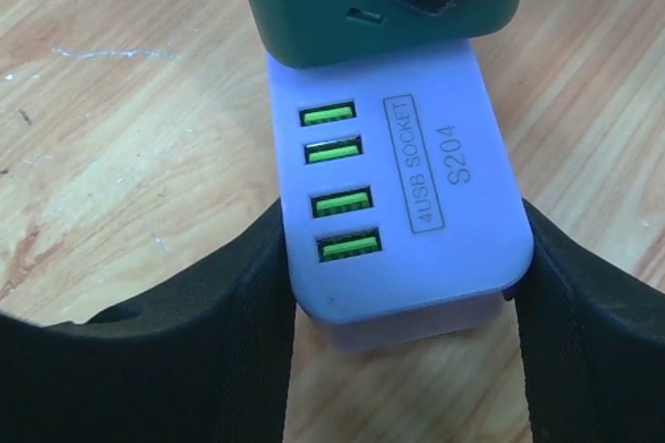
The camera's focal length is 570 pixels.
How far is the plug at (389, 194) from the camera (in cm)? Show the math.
Physical size ≈ 4.8 cm
Opposite edges: (281, 206), (516, 181)
Size in the image = √((516 - 281)² + (206 - 181)²) = 236 px
Depth = focal length × physical size / size in the image = 570 × 4.8 / 236 = 11.6 cm
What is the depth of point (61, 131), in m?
0.18
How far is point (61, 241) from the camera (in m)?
0.16
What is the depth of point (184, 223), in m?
0.17
